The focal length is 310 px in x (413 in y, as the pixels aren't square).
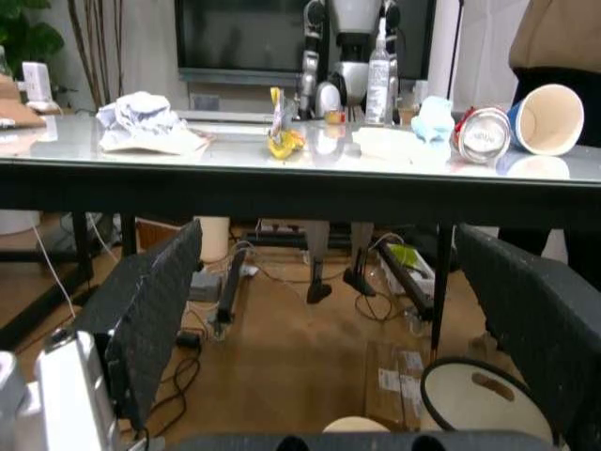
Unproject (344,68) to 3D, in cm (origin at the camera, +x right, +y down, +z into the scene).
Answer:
(17.0, -45.2, 115.8)

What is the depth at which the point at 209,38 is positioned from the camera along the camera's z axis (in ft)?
7.941

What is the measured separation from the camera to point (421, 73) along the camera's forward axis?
2522mm

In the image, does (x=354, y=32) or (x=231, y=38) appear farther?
(x=231, y=38)

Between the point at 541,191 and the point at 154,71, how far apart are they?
2878mm

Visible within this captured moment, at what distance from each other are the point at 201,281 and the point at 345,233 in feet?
3.530

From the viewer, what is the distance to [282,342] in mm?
1454

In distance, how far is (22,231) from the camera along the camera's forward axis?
233.7 cm

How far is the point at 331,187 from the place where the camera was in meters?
0.329

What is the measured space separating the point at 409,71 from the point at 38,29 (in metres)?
2.893

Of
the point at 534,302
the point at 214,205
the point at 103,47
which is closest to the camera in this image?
the point at 534,302

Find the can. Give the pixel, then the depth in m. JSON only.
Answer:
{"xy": [484, 132], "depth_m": 0.368}

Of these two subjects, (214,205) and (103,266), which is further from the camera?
(103,266)

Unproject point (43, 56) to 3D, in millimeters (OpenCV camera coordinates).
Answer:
(-1949, -965, 2284)

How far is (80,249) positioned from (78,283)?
5.76 inches

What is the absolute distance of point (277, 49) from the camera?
244.3 centimetres

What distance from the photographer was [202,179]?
0.325m

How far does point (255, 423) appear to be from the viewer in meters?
1.075
